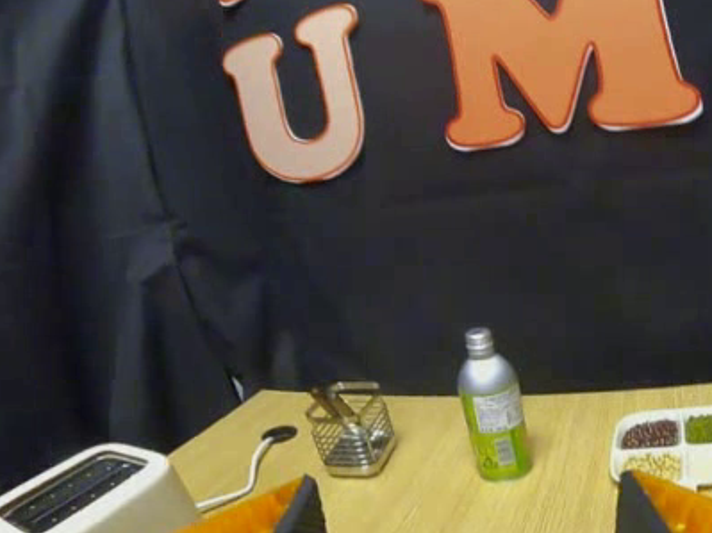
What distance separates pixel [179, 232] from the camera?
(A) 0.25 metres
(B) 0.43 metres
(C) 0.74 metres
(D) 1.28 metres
(D)
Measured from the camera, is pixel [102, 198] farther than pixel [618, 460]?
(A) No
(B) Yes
(B)
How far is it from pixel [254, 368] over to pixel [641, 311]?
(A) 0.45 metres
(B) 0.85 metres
(B)
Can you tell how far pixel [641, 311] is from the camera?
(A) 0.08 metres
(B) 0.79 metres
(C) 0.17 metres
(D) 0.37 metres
(B)
